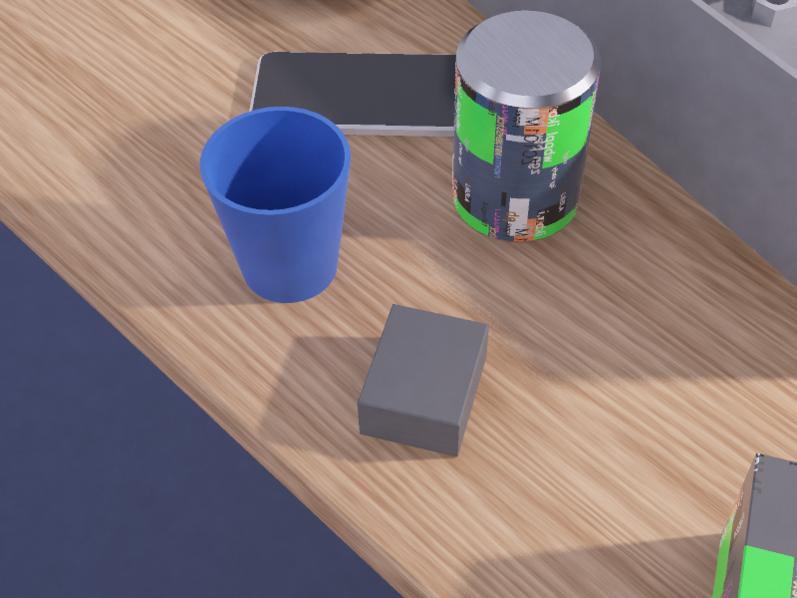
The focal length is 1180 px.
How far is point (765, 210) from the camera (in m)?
0.639
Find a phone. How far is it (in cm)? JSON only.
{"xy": [363, 90], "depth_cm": 73.7}
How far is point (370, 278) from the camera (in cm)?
65.5
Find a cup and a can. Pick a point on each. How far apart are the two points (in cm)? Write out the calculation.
Cup: at (274, 178), depth ≈ 64.7 cm
Can: at (522, 124), depth ≈ 59.2 cm
Difference in the image plane ≈ 13.2 cm
Depth difference = 64.7 - 59.2 = 5.5 cm
Distance = √(difference in the image plane² + depth difference²) = √(13.2² + 5.5²) = 14.3 cm
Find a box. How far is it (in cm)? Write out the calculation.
Location: (423, 380)
Edges: (405, 444), (438, 314)
Size in the image = √((438 - 405)² + (444 - 314)²) = 134 px
Actual size ≈ 6.7 cm
Depth = focal length · actual size / size in the image = 1180 · 6.7 / 134 = 59.0 cm
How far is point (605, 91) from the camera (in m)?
0.714
